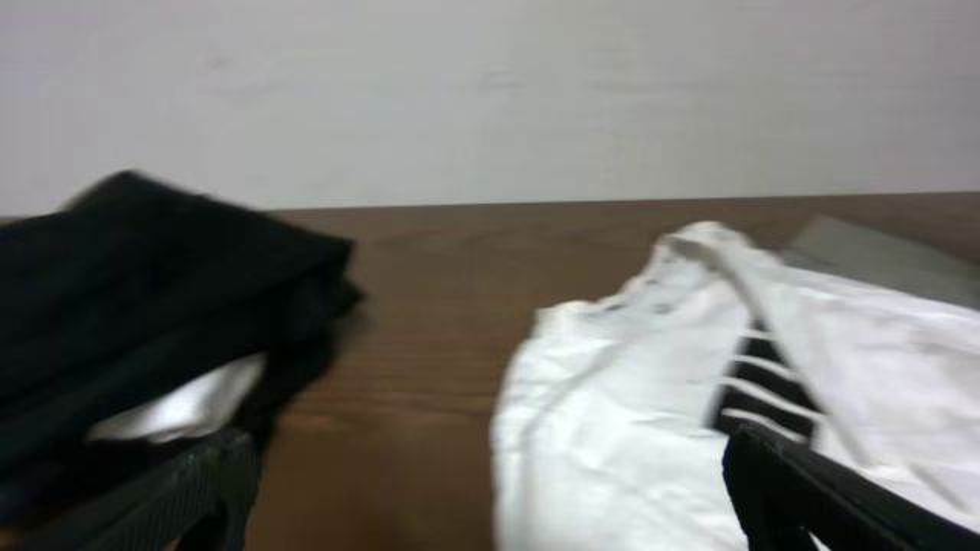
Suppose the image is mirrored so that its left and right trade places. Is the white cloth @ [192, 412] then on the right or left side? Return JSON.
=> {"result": "right"}
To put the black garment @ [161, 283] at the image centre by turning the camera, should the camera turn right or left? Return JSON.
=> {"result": "left"}
